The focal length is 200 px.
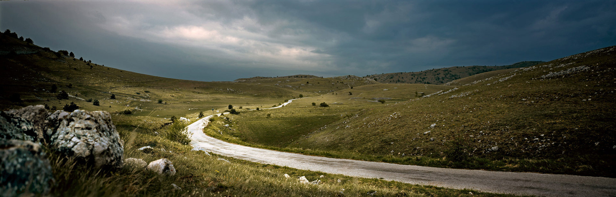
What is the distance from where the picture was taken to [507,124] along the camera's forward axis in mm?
15523

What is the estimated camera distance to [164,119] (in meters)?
33.8

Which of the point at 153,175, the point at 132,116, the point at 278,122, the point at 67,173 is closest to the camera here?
the point at 67,173

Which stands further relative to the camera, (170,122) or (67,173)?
(170,122)

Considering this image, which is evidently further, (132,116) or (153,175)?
(132,116)

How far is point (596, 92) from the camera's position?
16.1m

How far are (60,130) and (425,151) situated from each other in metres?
19.2

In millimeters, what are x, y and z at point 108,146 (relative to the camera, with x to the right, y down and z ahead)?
(-3757, 910, 3771)

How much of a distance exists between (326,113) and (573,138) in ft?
138

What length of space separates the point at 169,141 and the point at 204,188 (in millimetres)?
10485

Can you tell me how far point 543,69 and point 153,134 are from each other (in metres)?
50.1

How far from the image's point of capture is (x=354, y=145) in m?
21.8

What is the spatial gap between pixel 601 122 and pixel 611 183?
7.07 metres

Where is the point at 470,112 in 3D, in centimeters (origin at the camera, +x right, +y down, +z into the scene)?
(1665, 140, 2055)

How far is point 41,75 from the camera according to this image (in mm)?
68438

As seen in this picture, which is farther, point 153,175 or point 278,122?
point 278,122

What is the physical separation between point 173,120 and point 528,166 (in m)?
44.7

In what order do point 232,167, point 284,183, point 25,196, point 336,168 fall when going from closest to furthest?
point 25,196 < point 284,183 < point 232,167 < point 336,168

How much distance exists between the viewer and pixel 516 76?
93.0 feet

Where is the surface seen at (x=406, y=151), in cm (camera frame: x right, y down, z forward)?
(845, 455, 1725)

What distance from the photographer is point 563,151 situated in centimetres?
1146

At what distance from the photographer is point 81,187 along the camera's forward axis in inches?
99.7

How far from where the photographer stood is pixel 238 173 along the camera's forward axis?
7.34 meters
